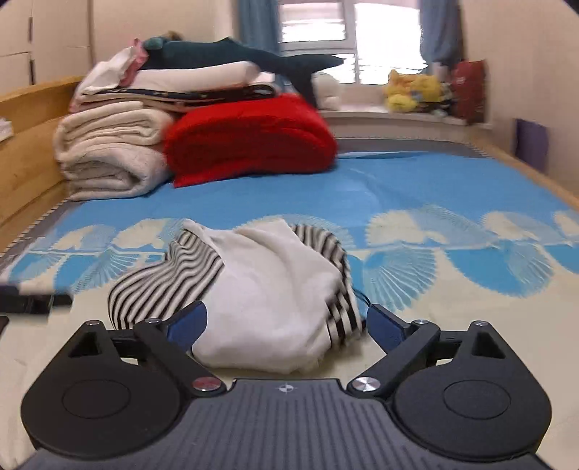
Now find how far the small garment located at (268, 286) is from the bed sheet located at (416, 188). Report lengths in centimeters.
58.1 centimeters.
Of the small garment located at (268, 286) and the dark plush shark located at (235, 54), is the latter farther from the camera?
Yes.
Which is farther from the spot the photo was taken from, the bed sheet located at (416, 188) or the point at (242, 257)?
The bed sheet located at (416, 188).
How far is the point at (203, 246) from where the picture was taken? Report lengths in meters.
0.413 meters.
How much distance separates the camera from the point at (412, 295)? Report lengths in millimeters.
374 millimeters.
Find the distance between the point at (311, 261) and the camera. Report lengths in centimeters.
33.3 centimeters.
